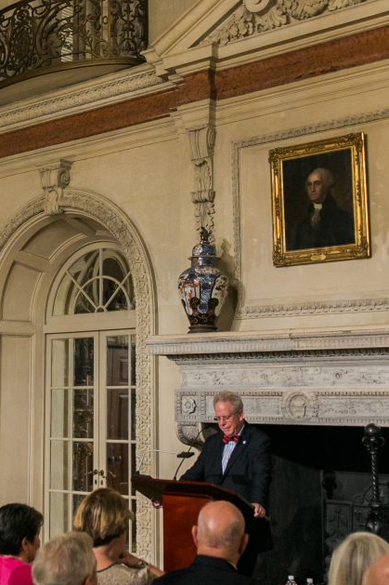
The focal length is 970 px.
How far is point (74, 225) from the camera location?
897 cm

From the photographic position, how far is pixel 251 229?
7.02 m

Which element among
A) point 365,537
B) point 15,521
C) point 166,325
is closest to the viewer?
point 365,537

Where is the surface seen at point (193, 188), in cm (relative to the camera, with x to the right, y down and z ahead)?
(-1, -79, 733)

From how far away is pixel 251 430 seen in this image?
5818 millimetres

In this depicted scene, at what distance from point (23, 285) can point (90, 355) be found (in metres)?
0.94

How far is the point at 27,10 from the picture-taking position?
8.51 m

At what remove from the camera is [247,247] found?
7.03 meters

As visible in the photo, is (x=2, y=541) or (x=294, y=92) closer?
(x=2, y=541)

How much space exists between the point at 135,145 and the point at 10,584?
5.14m

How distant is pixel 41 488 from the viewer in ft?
30.0

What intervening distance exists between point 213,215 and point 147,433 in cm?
179

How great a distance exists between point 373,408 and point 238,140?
231 cm

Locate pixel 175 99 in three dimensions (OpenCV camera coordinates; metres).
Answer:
(-0.16, -1.55, 7.69)

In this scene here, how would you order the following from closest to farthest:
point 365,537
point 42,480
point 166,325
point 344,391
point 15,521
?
point 365,537 → point 15,521 → point 344,391 → point 166,325 → point 42,480

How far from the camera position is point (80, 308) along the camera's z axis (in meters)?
9.35

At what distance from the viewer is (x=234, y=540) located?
3.13 m

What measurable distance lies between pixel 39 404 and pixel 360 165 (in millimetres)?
4244

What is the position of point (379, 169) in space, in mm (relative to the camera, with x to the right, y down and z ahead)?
(1203, -812, 6490)

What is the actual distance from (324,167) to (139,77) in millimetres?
2007

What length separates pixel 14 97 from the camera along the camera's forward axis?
29.5ft

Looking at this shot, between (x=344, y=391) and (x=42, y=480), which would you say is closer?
(x=344, y=391)

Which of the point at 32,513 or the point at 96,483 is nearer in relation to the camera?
the point at 32,513
